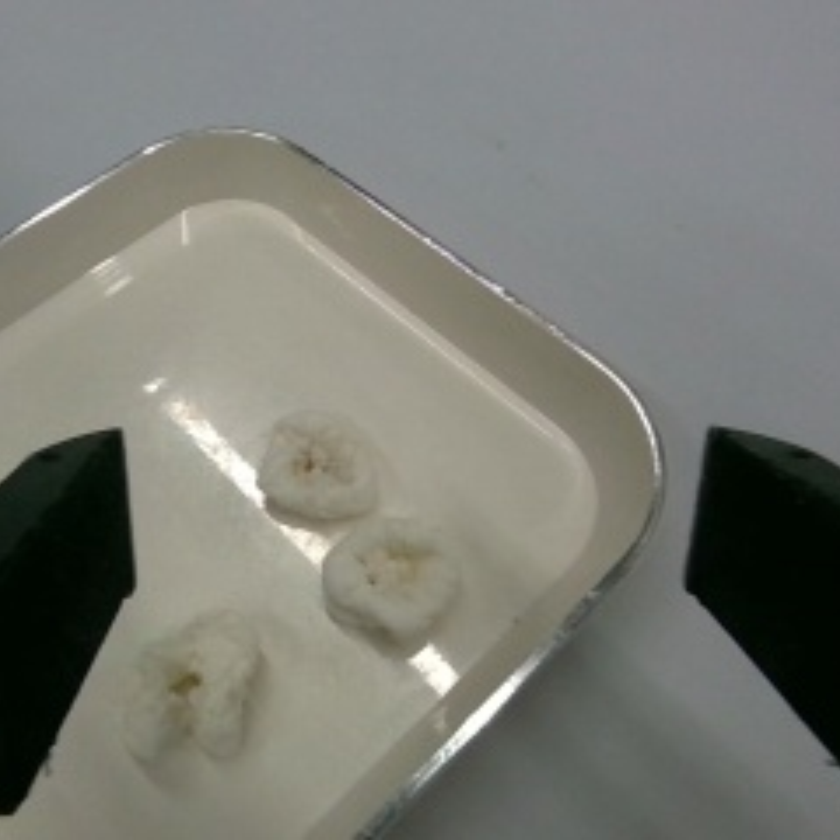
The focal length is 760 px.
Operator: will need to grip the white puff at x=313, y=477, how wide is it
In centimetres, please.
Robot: Approximately 2.3 centimetres.
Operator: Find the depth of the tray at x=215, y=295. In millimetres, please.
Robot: Roughly 186 millimetres from the viewpoint.
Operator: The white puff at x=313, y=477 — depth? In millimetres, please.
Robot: Somewhere near 150 millimetres.
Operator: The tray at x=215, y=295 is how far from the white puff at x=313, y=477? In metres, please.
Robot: ~0.061 metres
